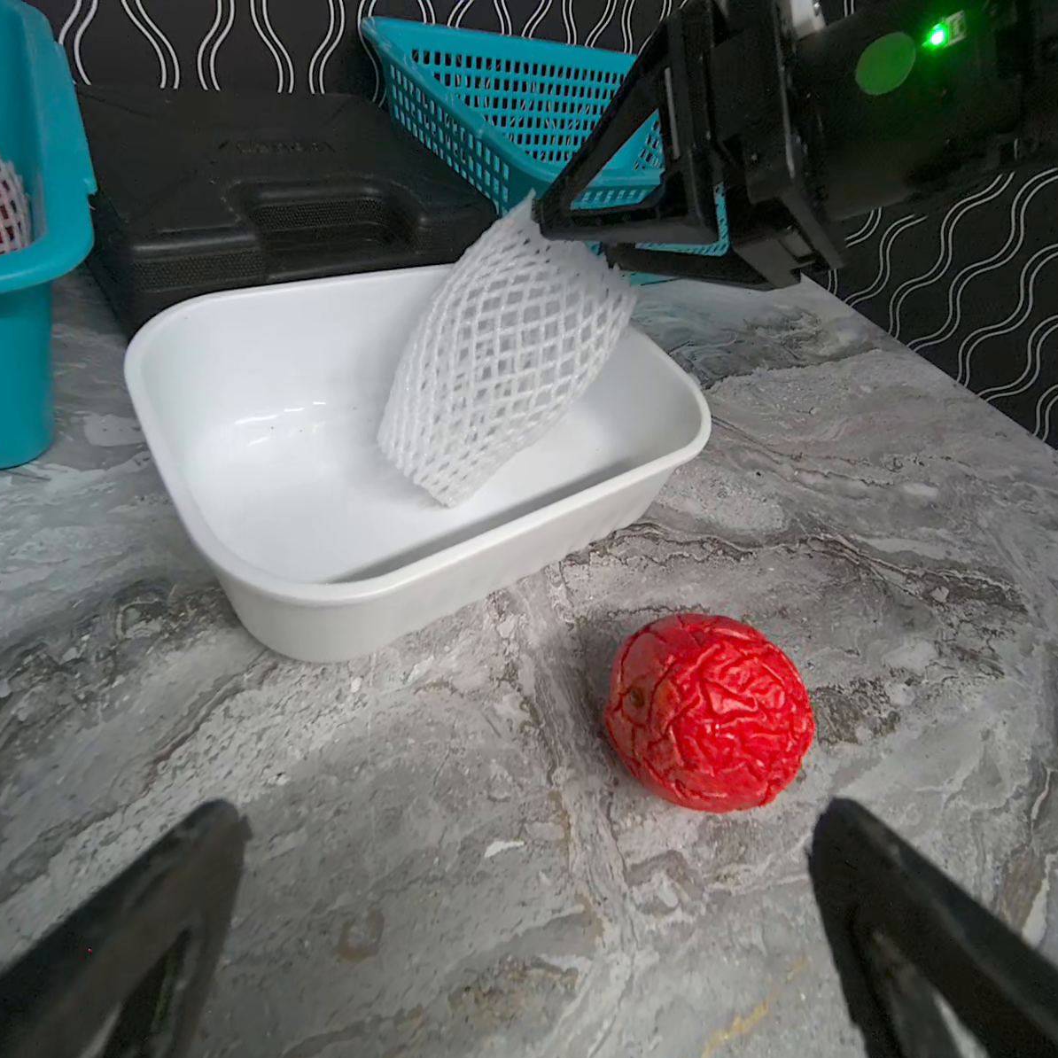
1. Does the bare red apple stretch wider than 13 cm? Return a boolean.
false
